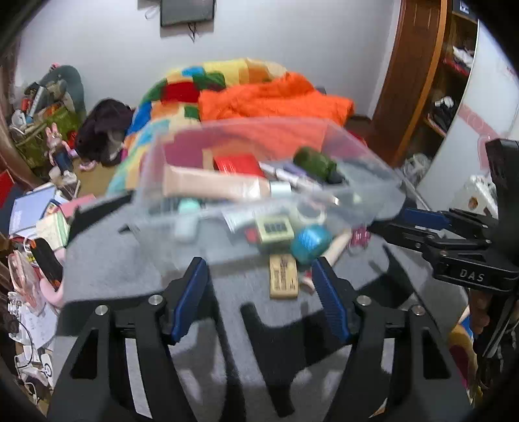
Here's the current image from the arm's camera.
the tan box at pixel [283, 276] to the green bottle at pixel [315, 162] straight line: 15.8 centimeters
